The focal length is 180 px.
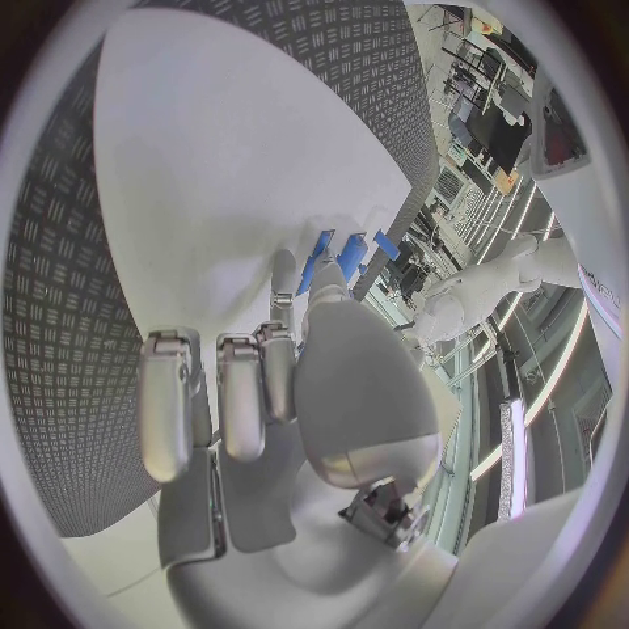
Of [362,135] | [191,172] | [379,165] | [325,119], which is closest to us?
[191,172]

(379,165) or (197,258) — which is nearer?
(197,258)

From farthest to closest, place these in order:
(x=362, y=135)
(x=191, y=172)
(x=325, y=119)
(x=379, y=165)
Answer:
(x=379, y=165) > (x=362, y=135) > (x=325, y=119) > (x=191, y=172)

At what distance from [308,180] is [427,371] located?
54.62 inches

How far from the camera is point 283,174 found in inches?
3.13

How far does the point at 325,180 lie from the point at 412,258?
68.16 inches

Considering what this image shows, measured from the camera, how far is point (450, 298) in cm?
31.1

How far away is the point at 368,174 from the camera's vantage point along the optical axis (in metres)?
0.137

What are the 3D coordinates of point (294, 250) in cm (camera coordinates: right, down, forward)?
(-1.1, -3.8, 12.9)

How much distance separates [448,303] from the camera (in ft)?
1.017

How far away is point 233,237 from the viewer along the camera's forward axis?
0.270ft

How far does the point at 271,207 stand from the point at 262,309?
0.077 metres

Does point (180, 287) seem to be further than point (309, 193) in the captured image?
No

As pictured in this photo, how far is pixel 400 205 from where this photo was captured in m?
0.270

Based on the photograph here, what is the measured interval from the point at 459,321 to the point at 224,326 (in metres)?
0.427

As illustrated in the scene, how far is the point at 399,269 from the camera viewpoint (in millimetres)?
1585

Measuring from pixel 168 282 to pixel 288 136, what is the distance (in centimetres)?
7.8

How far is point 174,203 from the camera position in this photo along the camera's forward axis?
49mm

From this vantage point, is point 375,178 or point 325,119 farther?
point 375,178

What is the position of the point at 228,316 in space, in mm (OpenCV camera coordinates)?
(-57, 2, 118)

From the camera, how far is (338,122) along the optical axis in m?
0.078

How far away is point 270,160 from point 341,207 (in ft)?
0.279

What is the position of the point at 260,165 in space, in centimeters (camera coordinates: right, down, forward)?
(-2.2, -5.3, 6.7)
